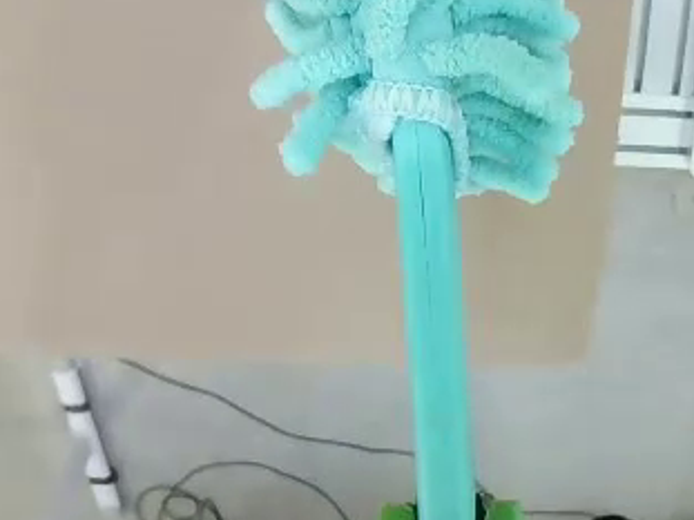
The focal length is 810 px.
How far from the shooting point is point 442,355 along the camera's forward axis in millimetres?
127

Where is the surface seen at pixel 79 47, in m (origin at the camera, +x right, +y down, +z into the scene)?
(-0.154, -0.122, 0.438)

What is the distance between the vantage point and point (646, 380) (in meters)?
1.56

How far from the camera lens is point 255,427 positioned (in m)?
1.76

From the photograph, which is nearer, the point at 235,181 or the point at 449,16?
the point at 449,16

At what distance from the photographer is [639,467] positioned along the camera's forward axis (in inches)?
66.20

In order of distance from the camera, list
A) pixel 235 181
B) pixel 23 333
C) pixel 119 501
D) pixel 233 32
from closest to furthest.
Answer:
1. pixel 233 32
2. pixel 235 181
3. pixel 23 333
4. pixel 119 501

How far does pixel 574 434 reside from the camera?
165.4cm

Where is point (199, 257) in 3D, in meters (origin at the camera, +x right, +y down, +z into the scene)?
(-0.092, -0.002, 0.502)

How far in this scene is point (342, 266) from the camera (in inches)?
19.60

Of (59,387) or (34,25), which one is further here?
(59,387)

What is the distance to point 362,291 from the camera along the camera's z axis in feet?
1.66

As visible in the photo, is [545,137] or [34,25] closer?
[545,137]

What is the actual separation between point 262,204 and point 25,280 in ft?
0.58

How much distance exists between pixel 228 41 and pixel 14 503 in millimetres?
1929

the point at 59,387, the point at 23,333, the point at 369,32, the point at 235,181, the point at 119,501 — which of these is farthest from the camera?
the point at 119,501

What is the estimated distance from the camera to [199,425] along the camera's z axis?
1.77 meters

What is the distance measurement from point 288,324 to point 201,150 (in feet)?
0.42

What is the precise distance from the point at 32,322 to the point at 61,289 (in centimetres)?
4.1

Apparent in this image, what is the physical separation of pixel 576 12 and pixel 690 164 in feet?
0.76

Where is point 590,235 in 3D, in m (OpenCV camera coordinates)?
(0.146, -0.016, 0.475)

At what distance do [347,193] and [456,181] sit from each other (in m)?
0.34

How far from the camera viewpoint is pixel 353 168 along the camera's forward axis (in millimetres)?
463
